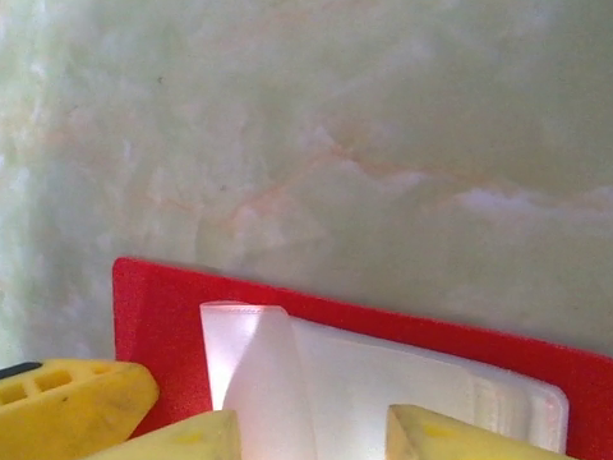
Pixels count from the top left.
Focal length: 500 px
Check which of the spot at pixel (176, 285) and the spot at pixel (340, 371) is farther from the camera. the spot at pixel (176, 285)
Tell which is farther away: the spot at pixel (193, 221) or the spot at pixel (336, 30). the spot at pixel (193, 221)
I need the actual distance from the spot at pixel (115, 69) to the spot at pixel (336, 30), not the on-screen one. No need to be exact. 9 cm
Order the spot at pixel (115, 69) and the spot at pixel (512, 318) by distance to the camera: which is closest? the spot at pixel (512, 318)
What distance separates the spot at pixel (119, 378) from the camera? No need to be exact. 16 cm
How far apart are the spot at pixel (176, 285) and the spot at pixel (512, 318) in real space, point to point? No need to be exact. 10 cm
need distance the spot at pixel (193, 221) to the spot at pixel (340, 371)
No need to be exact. 7 cm
